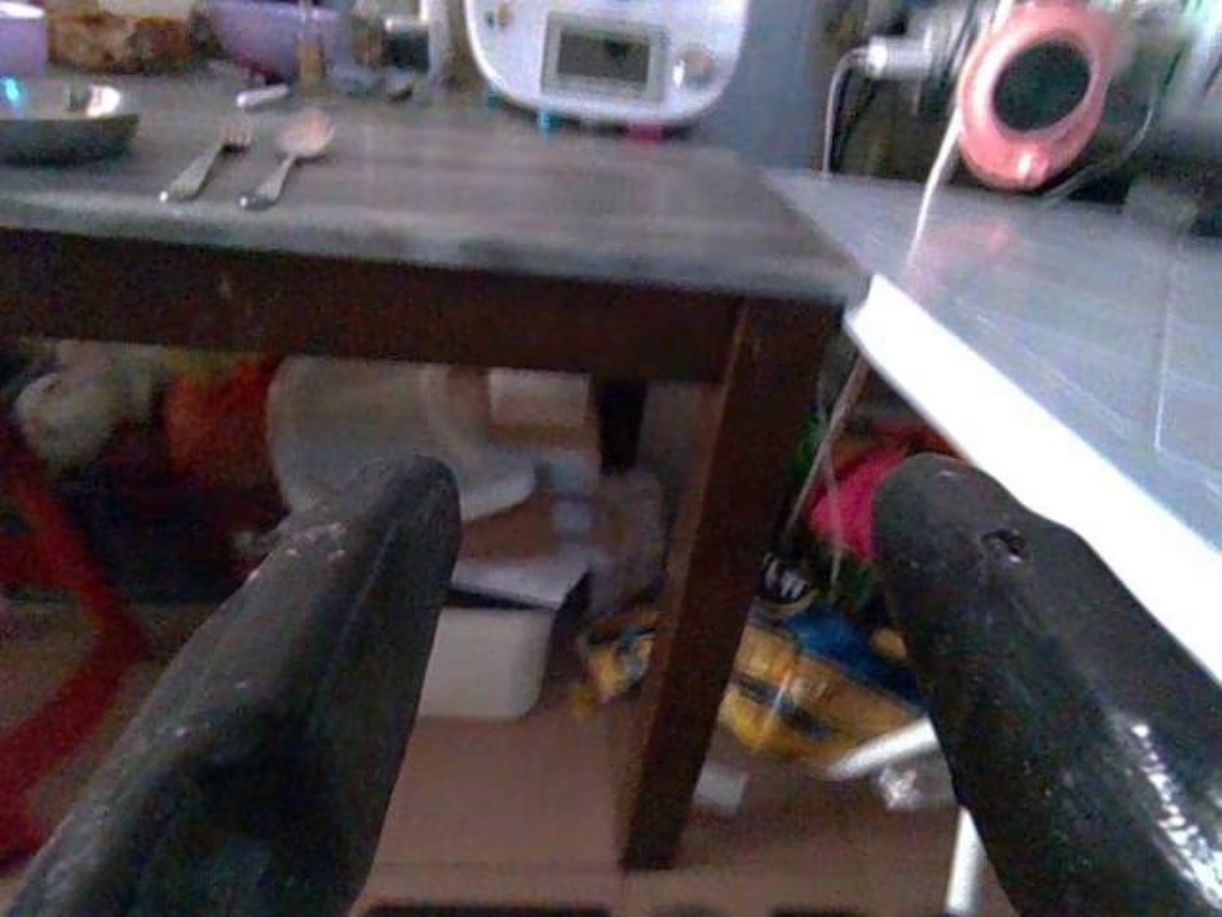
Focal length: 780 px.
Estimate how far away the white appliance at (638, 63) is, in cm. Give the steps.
True size ≈ 25.6 cm
Edge pixels: (476, 63), (737, 63)
Size in pixels = 737 - 476 = 261 px
Depth = focal length * true size / size in pixels = 780 * 25.6 / 261 = 76.5 cm
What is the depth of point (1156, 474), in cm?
29.7
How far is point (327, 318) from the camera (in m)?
0.461
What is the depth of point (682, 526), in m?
0.635
